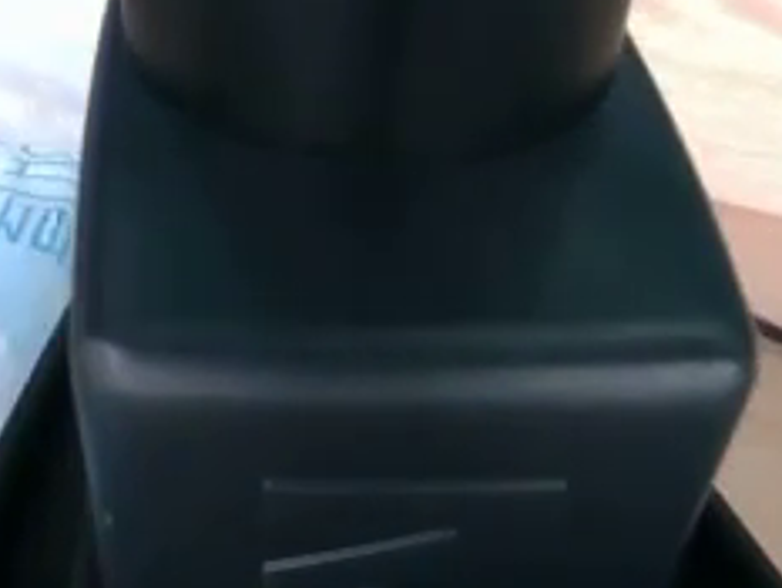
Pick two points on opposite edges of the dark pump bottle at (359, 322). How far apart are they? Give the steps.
Physical size ~ 3.5 cm
Edge pixels: (75, 322), (746, 322)
Size in the image = 746 - 75 = 671 px
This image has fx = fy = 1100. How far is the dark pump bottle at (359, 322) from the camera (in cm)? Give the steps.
Distance from the camera = focal length * physical size / size in the image = 1100 * 3.5 / 671 = 5.7 cm
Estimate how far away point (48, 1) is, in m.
0.263
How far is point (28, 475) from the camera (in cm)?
9.2
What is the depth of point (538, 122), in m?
0.063
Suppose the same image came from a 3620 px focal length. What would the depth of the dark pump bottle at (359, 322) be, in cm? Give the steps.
Distance from the camera = focal length * physical size / size in the image = 3620 * 3.5 / 671 = 18.9 cm
